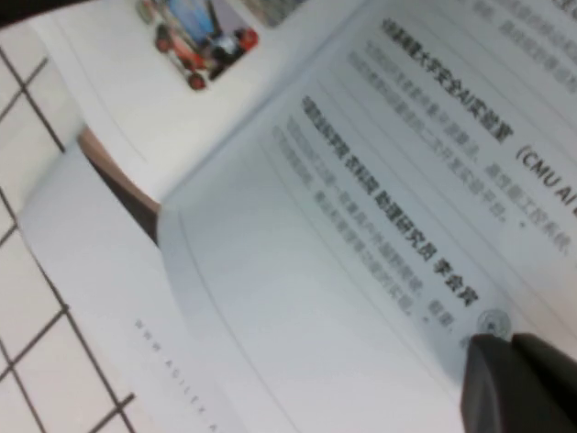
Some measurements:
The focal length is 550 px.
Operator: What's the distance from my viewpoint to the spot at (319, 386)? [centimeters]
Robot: Approx. 16.1 centimeters
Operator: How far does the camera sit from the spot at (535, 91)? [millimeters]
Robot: Approx. 152 millimeters
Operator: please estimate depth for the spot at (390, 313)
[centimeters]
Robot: Approx. 15.6 centimeters
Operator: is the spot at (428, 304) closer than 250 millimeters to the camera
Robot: Yes
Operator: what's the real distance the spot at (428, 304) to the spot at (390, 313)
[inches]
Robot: Approx. 0.4 inches
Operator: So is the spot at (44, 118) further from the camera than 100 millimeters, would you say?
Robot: Yes
